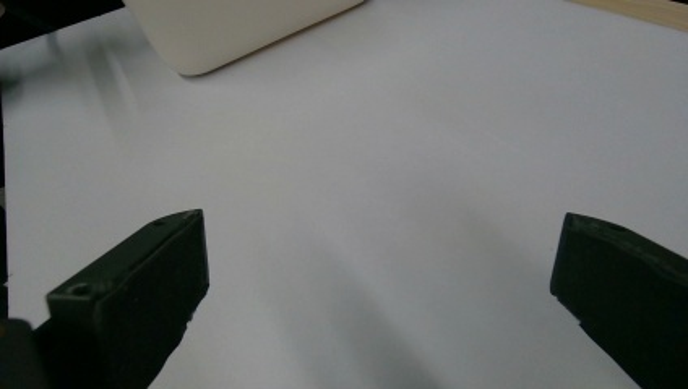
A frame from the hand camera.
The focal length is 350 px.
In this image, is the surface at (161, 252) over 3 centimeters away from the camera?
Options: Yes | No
Yes
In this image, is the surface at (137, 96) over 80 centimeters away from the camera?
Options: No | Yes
No
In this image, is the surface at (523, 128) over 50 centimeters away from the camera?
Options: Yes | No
No
